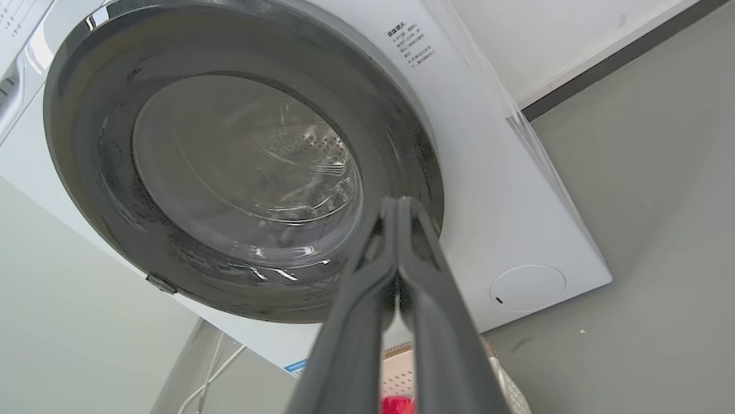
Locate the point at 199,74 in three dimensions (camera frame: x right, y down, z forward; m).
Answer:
(-0.174, -0.138, 0.419)

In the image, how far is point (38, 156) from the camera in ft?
1.78

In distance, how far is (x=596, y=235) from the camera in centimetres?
69.1

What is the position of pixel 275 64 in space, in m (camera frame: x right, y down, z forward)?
(-0.089, -0.137, 0.387)

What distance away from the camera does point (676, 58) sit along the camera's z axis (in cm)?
83.1

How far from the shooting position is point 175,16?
359 millimetres

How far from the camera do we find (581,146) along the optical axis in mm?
863

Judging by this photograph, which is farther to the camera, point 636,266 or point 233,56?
point 636,266

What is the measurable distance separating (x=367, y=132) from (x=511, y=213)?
0.758ft

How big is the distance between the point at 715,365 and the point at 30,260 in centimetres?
152.1

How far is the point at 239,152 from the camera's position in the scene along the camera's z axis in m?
0.54

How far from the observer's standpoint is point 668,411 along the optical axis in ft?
1.53

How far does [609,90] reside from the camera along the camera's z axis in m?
0.92

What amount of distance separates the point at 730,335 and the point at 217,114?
2.240ft

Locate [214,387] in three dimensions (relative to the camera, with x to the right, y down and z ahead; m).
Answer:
(-0.462, 0.543, 1.263)

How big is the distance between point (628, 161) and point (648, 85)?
0.23m

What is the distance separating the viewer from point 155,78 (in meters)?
0.43

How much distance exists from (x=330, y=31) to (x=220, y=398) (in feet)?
3.85

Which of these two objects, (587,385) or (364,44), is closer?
(364,44)

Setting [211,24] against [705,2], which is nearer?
[211,24]

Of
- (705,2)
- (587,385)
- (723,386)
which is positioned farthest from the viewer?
(705,2)

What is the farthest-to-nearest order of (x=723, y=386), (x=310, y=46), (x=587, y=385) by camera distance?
(x=587, y=385) > (x=723, y=386) > (x=310, y=46)

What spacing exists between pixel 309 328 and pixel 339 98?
451 millimetres
